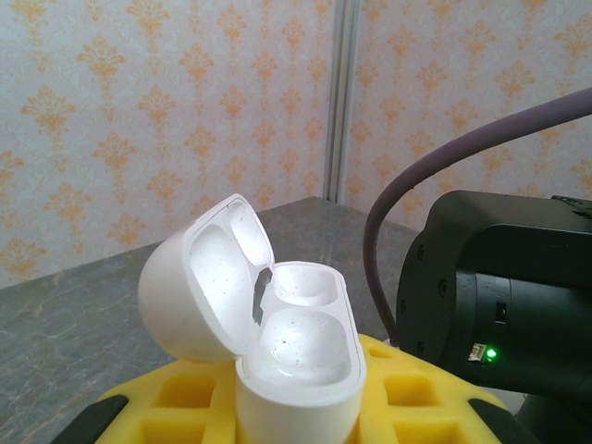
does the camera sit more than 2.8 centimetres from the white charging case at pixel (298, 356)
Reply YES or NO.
YES
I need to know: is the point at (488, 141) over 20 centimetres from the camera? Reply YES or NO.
NO
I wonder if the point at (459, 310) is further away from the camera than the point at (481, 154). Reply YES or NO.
NO
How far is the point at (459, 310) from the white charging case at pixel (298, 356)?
Around 7.2 centimetres
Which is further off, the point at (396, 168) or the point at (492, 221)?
The point at (396, 168)
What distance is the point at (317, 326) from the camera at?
Around 7.0 centimetres
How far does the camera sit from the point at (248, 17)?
Around 61.5 centimetres
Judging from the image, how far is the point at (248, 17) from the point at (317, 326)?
Around 66.3 centimetres
